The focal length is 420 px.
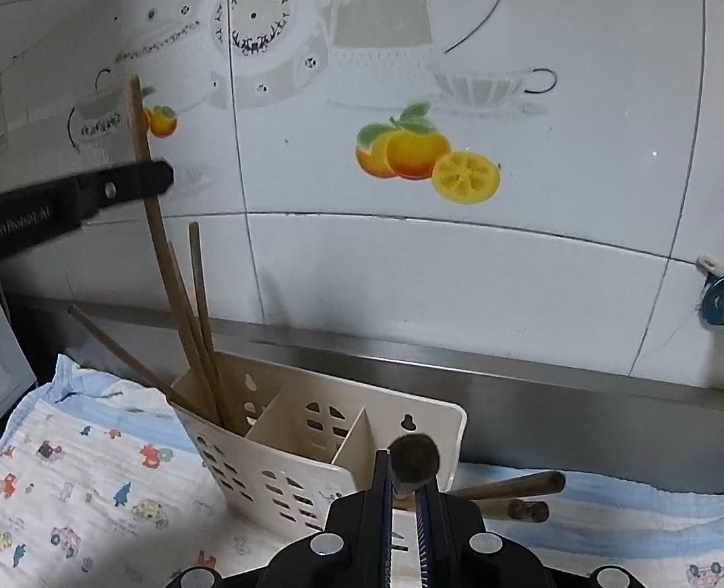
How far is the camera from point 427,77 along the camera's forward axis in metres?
0.24

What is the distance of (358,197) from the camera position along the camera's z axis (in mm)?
301

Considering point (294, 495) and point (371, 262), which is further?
point (371, 262)

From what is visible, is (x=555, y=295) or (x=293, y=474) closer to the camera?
(x=293, y=474)

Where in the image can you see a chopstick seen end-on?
[414,460]

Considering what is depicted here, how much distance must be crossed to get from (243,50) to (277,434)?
0.29 m

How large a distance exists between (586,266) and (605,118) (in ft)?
0.36

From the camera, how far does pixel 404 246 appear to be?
30.8 centimetres

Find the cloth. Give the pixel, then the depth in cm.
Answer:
[83,509], 31.6 cm

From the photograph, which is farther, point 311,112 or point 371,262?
point 371,262

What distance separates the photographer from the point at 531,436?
31.9 centimetres

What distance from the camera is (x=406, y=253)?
31.1 centimetres

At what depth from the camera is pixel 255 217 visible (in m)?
0.34

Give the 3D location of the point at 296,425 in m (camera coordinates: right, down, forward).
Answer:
(-0.050, 0.098, 0.299)

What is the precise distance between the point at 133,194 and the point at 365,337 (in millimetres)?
235

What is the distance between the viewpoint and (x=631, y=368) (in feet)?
0.94

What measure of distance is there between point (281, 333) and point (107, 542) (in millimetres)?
271

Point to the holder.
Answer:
(292, 475)

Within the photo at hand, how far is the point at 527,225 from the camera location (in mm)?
270

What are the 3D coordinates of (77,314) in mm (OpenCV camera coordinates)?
(-168, 5, 204)
